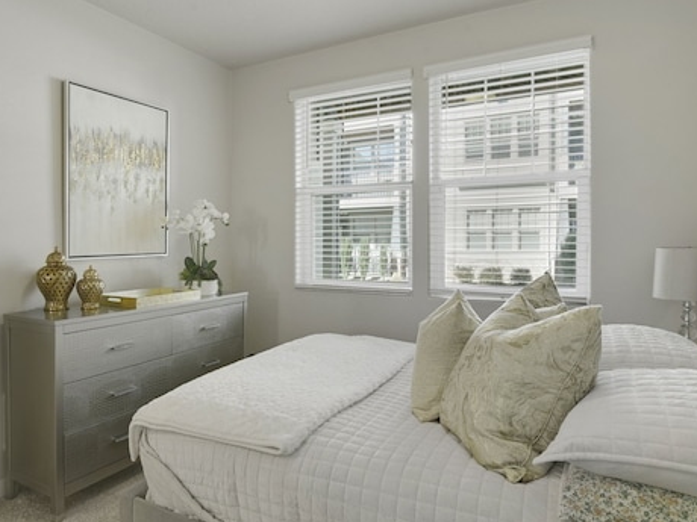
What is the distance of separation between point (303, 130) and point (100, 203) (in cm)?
165

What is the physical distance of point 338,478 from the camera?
54.9 inches

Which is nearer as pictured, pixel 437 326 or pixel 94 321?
pixel 437 326

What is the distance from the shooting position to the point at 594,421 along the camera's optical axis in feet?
4.11

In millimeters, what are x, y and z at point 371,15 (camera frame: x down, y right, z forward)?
(-1604, 144, 3141)

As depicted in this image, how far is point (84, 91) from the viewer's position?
2.75 meters

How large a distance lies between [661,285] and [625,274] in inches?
18.1

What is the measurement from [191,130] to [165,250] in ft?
3.17

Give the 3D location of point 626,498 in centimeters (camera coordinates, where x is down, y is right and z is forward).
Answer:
(53, 61, 116)

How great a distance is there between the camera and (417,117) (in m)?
3.39

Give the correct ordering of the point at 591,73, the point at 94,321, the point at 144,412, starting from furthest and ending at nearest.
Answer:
1. the point at 591,73
2. the point at 94,321
3. the point at 144,412

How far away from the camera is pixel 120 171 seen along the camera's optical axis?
3.01 m

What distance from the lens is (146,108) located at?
3.17 meters

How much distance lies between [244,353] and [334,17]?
2.49 meters

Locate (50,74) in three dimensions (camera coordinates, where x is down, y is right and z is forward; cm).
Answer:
(-106, -170, 259)

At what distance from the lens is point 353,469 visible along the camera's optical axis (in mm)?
1405

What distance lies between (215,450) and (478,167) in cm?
247

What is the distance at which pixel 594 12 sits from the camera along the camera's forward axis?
2916 mm

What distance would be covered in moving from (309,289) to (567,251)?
1.80 metres

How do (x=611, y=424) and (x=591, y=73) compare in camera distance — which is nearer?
(x=611, y=424)

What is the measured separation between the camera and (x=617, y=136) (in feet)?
9.54

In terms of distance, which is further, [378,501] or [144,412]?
[144,412]

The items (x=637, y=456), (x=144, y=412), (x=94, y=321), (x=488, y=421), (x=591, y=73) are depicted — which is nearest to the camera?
(x=637, y=456)
